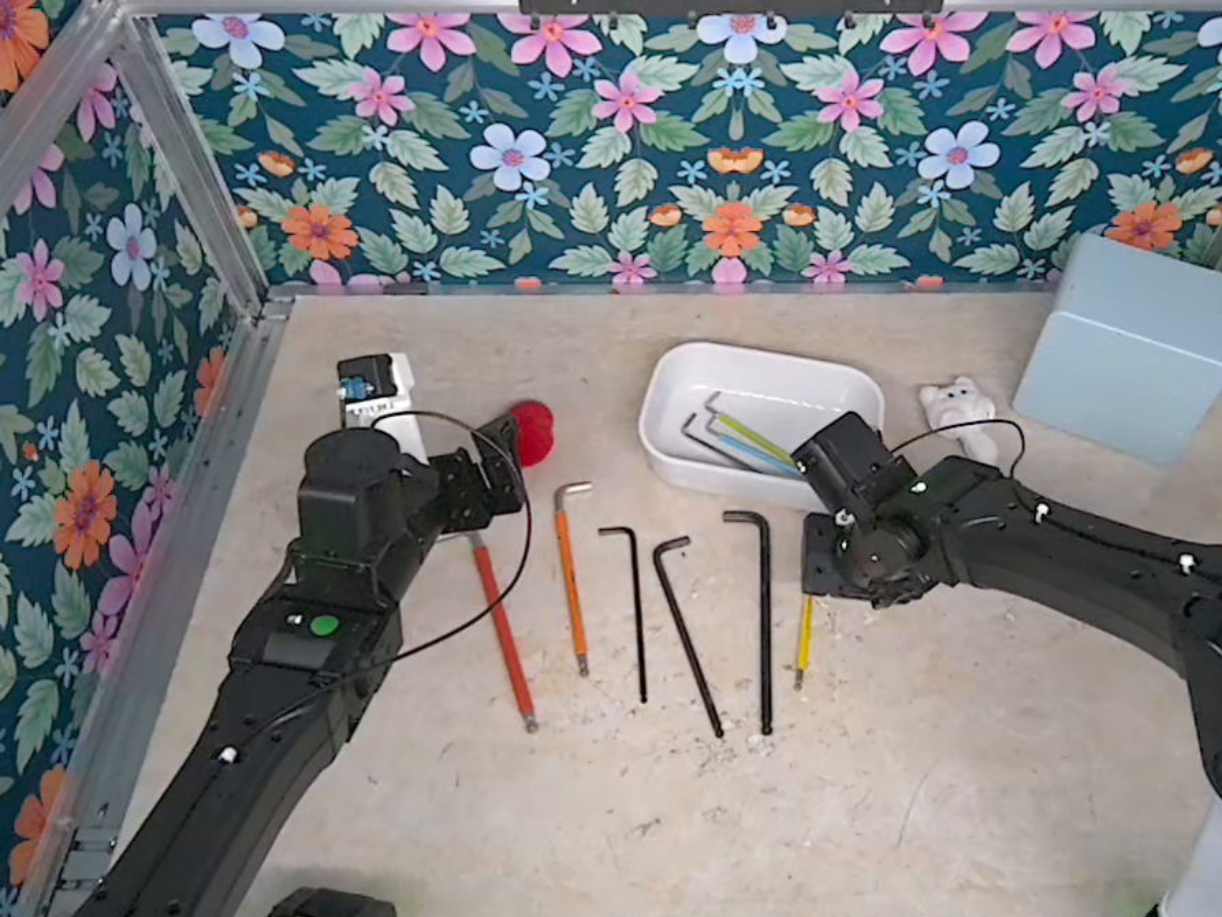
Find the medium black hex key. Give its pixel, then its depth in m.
(684, 626), 0.952 m
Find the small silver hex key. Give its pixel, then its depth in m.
(685, 428), 1.096 m
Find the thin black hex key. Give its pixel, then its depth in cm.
(602, 529), 101.7 cm
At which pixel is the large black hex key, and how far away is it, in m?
(768, 681), 0.912 m
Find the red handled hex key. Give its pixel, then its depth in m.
(531, 722), 0.892 m
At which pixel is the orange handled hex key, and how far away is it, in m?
(576, 485), 1.050 m
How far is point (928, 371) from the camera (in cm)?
115.0
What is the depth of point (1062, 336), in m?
0.993
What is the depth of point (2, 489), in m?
0.842
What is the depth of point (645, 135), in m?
1.099
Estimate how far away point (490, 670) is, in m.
0.928
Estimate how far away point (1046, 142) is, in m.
1.112
